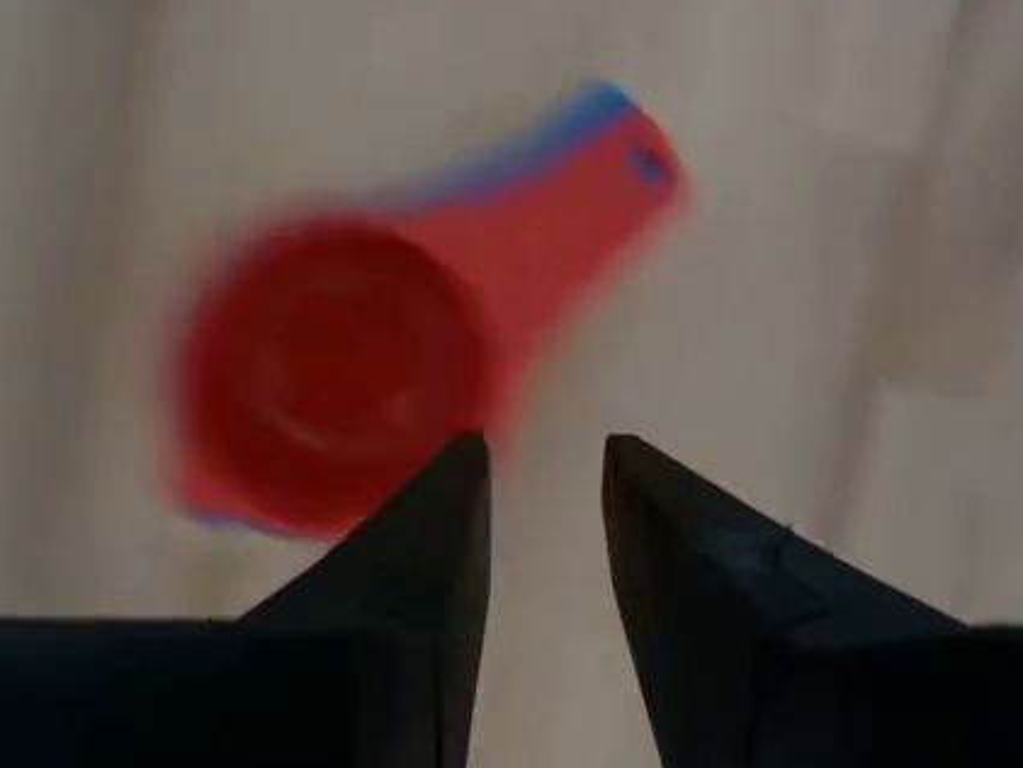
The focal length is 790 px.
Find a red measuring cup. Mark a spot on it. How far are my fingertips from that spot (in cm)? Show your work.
Where the fingertips would meet: pixel (562, 478), depth ≈ 11.0 cm
Red measuring cup: pixel (324, 370), depth ≈ 23.6 cm
Forward = object depth − fingertip depth = 23.6 − 11.0 = 12.6 cm
Right of the fingertips ≈ -5.9 cm
Down from the fingertips ≈ -1.0 cm
Straight-line distance = √(forward² + right² + down²) = √(12.6² + (-5.9)² + (-1.0)²) = 13.9 cm
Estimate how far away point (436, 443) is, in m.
0.245
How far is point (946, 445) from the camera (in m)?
0.287
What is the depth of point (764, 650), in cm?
6.1
